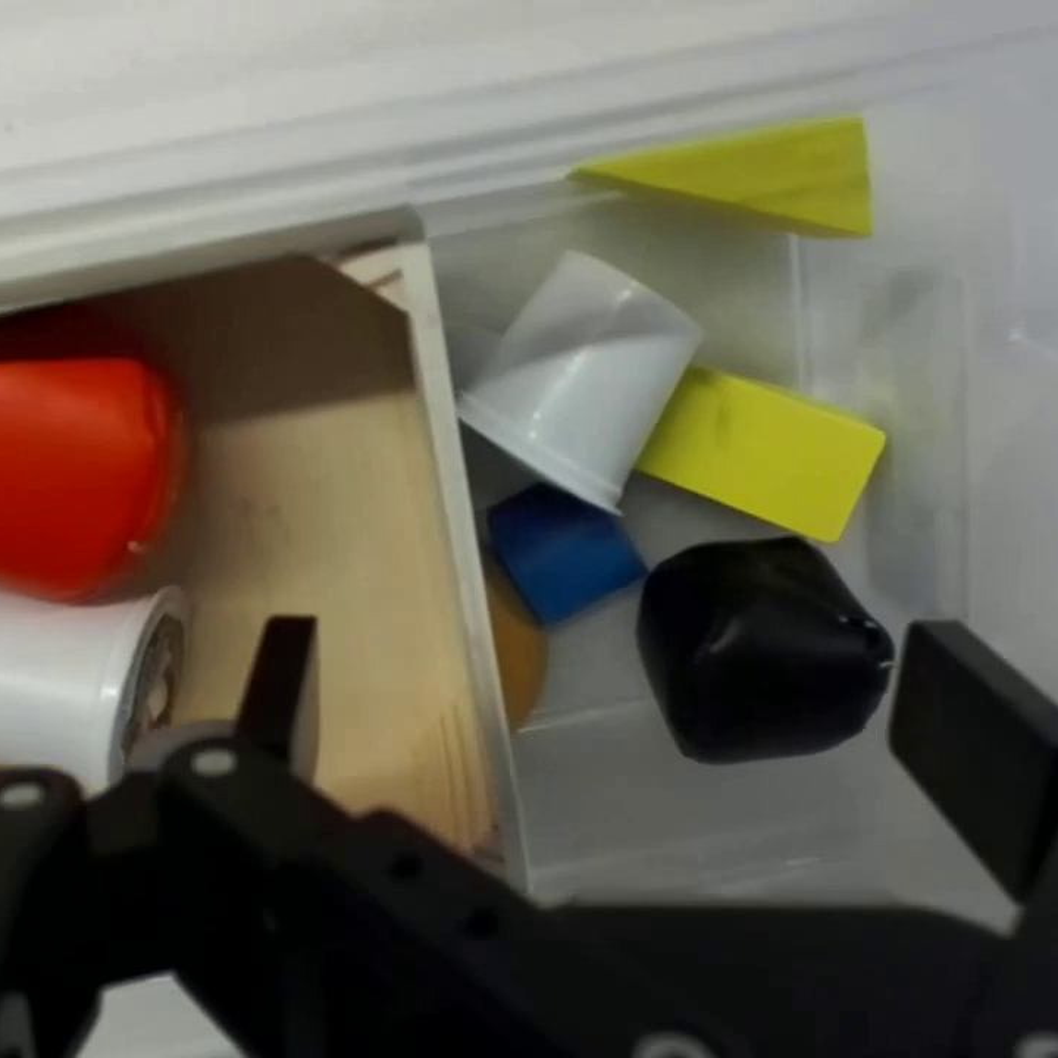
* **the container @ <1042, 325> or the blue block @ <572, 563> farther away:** The blue block
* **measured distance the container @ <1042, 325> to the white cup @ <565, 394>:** 4 inches
